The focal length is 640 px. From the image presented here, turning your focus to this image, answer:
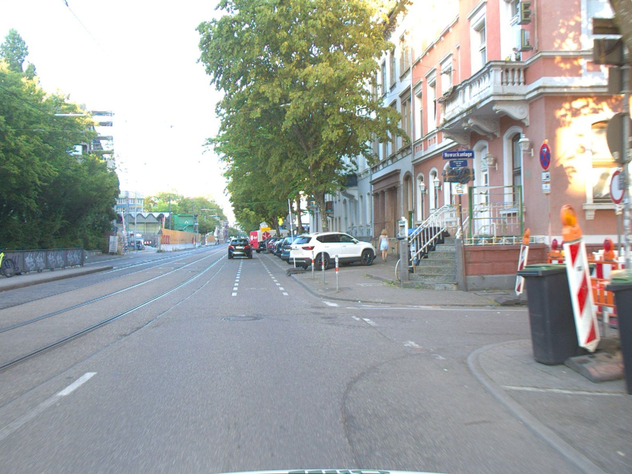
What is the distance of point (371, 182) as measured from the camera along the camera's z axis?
4218cm

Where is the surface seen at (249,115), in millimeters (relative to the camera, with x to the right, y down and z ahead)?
(-3039, -5330, 29162)

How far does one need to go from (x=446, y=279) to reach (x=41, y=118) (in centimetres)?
3597

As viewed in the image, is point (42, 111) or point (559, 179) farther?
point (42, 111)

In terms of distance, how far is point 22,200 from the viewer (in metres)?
41.7

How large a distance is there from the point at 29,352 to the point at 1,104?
3359 cm

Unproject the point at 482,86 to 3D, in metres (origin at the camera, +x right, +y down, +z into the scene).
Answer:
(4.81, -4.14, 18.52)

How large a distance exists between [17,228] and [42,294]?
108 ft

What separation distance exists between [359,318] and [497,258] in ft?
19.9

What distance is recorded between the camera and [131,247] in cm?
7698

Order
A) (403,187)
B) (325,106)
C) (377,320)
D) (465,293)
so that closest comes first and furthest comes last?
1. (377,320)
2. (465,293)
3. (325,106)
4. (403,187)

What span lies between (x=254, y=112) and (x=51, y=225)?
31845 millimetres

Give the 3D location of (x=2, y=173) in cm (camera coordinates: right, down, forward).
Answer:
(-1751, -337, 3537)

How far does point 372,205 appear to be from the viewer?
43.2 m

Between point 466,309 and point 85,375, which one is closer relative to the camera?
point 85,375

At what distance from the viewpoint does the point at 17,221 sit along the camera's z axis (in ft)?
148

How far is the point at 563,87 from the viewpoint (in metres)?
16.0

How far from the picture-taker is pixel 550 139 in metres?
16.6

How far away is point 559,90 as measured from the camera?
16462mm

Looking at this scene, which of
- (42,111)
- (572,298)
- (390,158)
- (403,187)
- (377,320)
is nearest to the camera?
(572,298)

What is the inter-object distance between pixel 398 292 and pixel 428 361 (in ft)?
27.2

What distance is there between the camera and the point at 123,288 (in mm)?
19540

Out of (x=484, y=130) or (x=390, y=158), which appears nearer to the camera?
(x=484, y=130)
